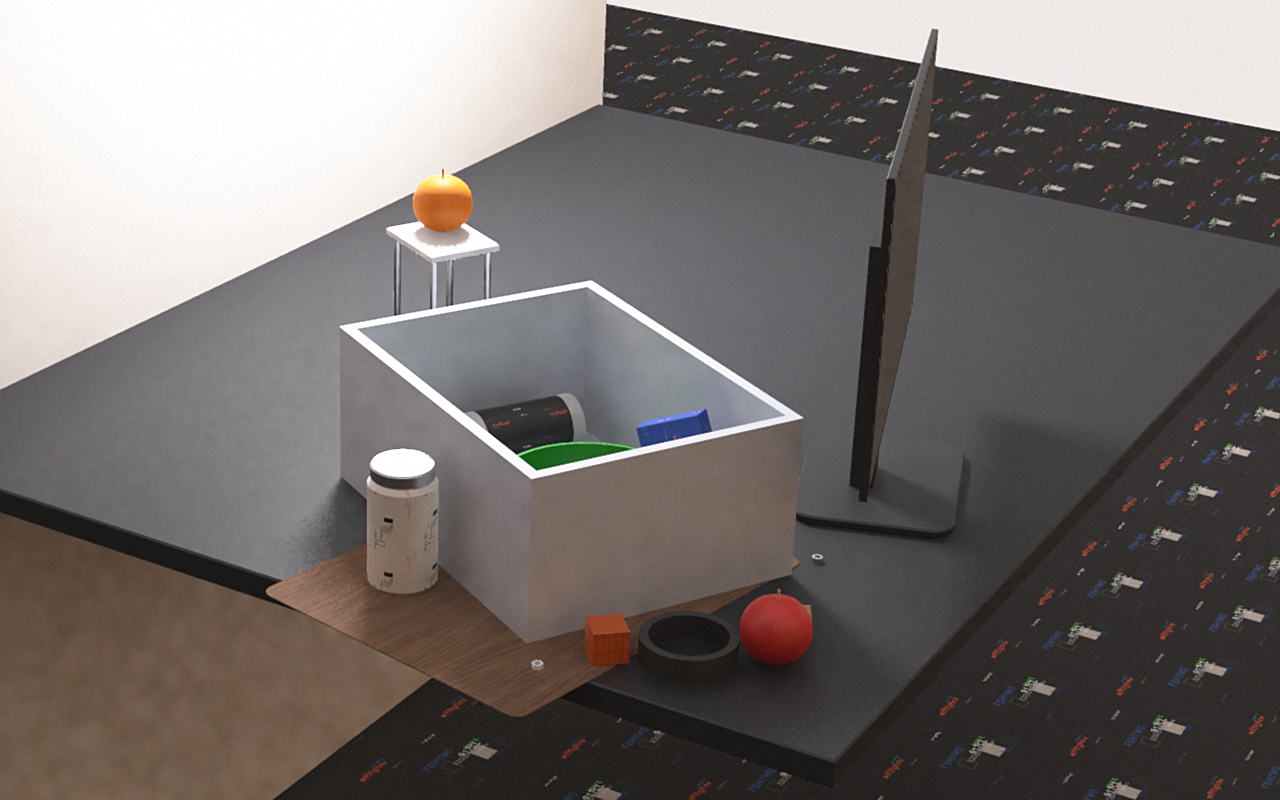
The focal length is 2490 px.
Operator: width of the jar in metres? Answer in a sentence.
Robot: It measures about 0.07 metres.
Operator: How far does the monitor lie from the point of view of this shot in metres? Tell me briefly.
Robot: Around 2.68 metres.
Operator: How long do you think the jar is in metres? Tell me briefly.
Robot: Roughly 0.14 metres at its longest.
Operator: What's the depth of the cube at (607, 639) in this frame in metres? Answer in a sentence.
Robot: I'd say 2.27 metres.
